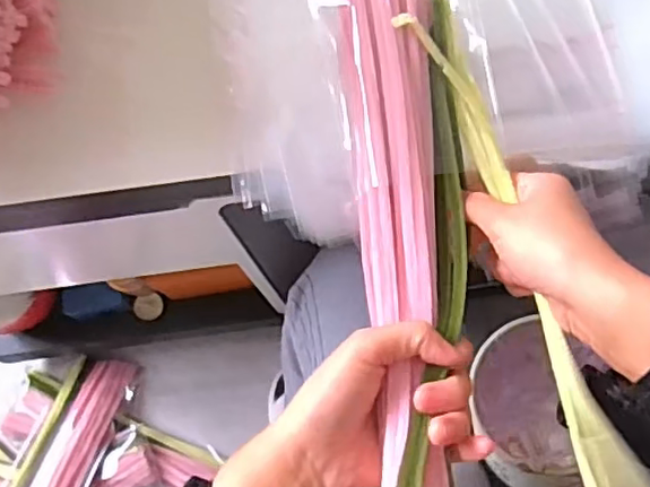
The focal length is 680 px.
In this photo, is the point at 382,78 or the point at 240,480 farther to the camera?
the point at 382,78

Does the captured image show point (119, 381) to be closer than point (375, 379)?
No

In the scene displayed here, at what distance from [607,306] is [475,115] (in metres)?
0.15

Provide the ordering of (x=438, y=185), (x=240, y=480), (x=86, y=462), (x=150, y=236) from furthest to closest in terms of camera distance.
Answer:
1. (x=150, y=236)
2. (x=86, y=462)
3. (x=438, y=185)
4. (x=240, y=480)

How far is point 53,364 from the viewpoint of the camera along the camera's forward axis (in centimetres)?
96.2

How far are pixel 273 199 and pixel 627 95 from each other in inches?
8.75

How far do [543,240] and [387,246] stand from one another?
8.1 cm

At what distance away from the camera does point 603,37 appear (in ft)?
1.34

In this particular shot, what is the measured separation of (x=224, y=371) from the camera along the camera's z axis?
0.95 meters

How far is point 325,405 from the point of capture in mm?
316

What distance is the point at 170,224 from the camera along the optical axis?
3.287 ft

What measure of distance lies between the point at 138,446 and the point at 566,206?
0.72m

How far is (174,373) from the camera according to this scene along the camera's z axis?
947 millimetres

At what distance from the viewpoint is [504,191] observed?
37.8 centimetres

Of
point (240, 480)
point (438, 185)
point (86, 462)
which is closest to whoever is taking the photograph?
point (240, 480)

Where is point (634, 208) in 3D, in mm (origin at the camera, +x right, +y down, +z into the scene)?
(195, -22, 411)

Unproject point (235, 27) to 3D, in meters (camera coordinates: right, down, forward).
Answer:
(-0.054, -0.134, 0.438)

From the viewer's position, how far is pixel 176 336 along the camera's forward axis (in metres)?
0.95

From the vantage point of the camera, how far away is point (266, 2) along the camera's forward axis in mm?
438

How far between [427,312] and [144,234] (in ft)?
2.39

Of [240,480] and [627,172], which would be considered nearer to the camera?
[240,480]

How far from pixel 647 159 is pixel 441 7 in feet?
0.51

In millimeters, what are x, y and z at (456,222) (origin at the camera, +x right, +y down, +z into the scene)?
(73, -12, 372)
